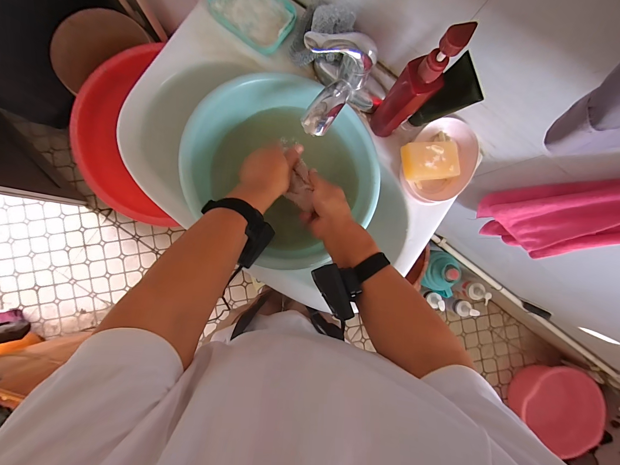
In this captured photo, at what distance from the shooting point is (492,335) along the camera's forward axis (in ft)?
4.64

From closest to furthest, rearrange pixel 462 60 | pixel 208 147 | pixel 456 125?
pixel 462 60 → pixel 208 147 → pixel 456 125

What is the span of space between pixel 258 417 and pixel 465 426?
14.5 cm

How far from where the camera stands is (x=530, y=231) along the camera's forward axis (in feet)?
1.66

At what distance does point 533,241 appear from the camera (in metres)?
0.51

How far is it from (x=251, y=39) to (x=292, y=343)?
0.48m

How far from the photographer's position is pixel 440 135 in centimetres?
49.2

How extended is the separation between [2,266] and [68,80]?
0.82 meters

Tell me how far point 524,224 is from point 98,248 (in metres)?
1.48

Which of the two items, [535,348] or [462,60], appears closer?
[462,60]

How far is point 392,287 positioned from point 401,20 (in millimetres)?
374

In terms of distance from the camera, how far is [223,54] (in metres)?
0.48

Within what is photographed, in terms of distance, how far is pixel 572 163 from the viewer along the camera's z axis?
43.2cm

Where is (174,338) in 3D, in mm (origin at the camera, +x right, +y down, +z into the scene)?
(-113, 88, 234)

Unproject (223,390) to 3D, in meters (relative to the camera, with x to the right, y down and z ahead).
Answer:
(-0.064, 0.117, 0.208)

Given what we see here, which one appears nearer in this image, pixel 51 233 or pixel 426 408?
pixel 426 408

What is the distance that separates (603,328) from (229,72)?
1308mm

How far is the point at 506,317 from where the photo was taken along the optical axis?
56.48 inches

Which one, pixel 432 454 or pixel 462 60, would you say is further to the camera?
pixel 462 60

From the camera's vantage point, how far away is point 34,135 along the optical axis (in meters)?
1.18

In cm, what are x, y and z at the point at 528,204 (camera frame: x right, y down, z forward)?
(37.6, -4.7, 48.2)

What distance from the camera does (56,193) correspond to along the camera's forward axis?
1.09 metres

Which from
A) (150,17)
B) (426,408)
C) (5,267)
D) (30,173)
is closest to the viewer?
(426,408)
